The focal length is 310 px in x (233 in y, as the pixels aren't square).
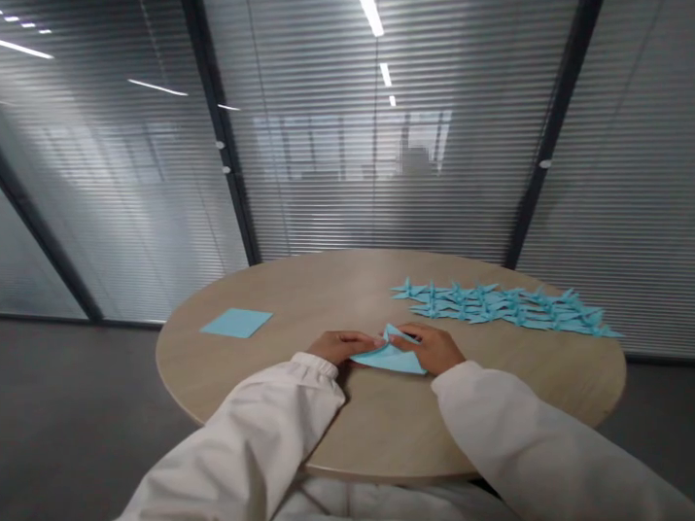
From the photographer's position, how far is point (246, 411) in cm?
29.6

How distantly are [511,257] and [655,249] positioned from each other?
485 mm

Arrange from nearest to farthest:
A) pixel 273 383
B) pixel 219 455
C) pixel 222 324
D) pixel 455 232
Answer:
1. pixel 219 455
2. pixel 273 383
3. pixel 222 324
4. pixel 455 232

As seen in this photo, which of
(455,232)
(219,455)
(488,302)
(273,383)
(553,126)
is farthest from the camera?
(455,232)

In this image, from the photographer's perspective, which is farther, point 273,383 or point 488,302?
point 488,302

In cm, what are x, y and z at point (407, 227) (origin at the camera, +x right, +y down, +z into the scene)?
(39.1, -27.9, 206.9)

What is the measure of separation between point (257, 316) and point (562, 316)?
1.918 ft

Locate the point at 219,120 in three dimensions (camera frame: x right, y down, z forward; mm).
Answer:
(-441, -640, 1154)

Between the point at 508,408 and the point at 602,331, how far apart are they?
35.4 cm

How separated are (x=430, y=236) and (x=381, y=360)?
1681 millimetres

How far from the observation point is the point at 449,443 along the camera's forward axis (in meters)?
0.316

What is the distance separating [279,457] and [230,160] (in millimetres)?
1282

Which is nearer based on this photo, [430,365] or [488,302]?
[430,365]

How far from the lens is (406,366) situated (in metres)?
0.381

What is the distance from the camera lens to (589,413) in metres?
0.349

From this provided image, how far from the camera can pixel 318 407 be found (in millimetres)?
334

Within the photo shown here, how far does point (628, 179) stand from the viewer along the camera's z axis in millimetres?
1075

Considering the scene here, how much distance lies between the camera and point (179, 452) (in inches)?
10.53

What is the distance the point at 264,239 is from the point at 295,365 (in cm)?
124.1

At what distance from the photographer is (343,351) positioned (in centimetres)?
39.3

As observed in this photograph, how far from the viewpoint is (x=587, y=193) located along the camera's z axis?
1.088m

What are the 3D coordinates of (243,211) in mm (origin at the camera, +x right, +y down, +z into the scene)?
(-433, -269, 1333)
